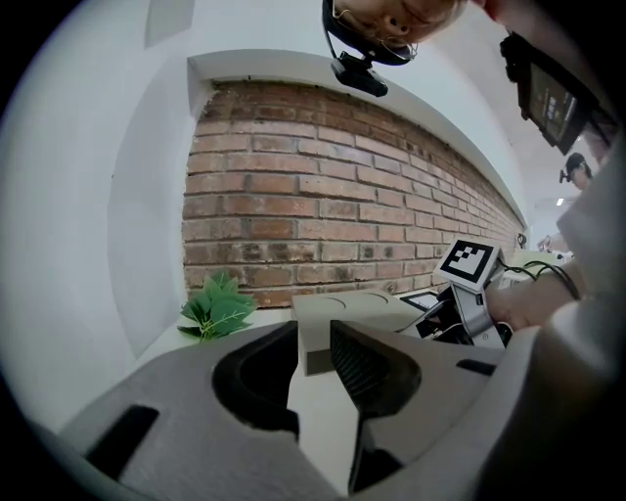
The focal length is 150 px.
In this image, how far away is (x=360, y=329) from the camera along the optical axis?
0.083 metres

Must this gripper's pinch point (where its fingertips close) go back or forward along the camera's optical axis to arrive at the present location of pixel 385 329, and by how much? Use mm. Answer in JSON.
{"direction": "forward", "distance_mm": 92}

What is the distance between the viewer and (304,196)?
0.371 meters

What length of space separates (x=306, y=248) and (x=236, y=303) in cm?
20.9

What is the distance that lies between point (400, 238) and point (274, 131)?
0.506m

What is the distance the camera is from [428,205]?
0.484m

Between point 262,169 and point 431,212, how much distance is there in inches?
24.57

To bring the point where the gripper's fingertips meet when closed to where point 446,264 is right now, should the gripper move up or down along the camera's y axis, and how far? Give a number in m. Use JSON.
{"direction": "up", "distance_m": 0.034}

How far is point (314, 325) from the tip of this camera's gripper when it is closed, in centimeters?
12.9

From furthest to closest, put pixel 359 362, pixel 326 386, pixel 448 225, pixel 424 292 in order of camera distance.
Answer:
1. pixel 448 225
2. pixel 424 292
3. pixel 326 386
4. pixel 359 362

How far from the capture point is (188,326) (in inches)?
8.46

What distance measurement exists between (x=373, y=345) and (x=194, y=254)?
41.1 centimetres

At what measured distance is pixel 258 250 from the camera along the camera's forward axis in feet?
1.143

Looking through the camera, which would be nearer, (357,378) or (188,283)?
(357,378)

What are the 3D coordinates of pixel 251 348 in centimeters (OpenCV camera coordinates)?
(-3.0, 4.9, 6.0)

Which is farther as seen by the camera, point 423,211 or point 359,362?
point 423,211

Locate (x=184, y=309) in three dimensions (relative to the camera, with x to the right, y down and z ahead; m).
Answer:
(-0.252, 0.119, 0.221)

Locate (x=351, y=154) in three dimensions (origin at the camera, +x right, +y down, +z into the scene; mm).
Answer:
(116, -288, 395)

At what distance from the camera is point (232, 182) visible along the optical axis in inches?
12.73

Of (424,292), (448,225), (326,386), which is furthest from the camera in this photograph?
(448,225)

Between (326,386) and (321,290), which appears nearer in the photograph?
(326,386)

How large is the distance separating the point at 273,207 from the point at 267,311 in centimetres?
26.3

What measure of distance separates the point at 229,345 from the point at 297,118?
0.520 meters

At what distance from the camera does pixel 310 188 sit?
37.0 centimetres

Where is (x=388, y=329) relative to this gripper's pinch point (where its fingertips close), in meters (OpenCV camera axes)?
(0.110, 0.073, 0.091)

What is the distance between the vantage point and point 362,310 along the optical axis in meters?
0.265

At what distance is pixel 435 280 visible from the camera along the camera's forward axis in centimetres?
51.5
